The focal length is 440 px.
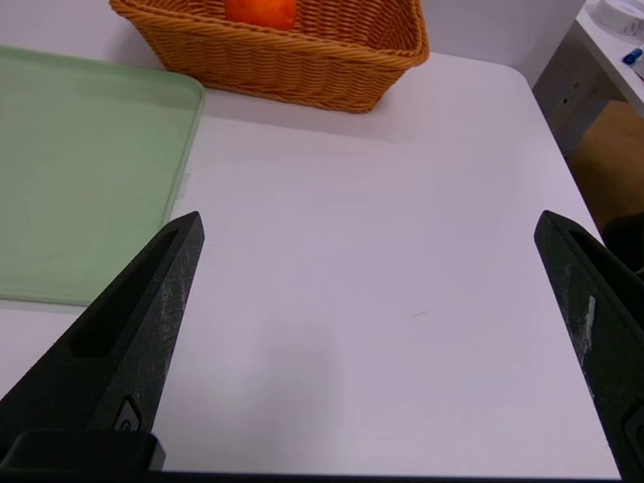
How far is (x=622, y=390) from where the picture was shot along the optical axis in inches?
3.06

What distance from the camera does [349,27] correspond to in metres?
0.534

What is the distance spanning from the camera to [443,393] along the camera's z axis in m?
0.297

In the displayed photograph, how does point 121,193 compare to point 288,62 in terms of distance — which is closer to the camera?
point 121,193

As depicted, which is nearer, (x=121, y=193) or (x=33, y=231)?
(x=33, y=231)

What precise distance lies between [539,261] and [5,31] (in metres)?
0.585

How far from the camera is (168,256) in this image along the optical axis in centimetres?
9.8

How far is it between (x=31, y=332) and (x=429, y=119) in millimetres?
418

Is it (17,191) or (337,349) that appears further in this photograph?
(17,191)

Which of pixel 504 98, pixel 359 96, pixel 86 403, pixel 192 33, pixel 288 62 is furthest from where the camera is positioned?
pixel 504 98

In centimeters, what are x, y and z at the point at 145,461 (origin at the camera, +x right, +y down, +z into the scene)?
(-2.2, 2.8, 5.5)

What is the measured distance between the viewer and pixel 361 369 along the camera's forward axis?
0.298 m

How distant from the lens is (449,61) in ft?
1.879

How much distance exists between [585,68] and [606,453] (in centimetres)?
77.3

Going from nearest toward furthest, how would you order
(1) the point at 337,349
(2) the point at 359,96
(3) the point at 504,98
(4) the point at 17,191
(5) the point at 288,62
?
(1) the point at 337,349, (4) the point at 17,191, (5) the point at 288,62, (2) the point at 359,96, (3) the point at 504,98

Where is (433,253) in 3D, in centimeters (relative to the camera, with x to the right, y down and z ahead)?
(9.5, 1.1, 37.0)

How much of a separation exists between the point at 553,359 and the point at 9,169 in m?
0.452

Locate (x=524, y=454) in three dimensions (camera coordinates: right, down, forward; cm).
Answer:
(13.3, 14.0, 28.0)

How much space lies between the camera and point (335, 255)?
0.354m

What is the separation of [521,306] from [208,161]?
297 millimetres

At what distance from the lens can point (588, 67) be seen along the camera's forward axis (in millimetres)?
810

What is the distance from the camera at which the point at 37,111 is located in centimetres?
39.4

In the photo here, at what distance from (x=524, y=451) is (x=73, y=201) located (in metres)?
0.375
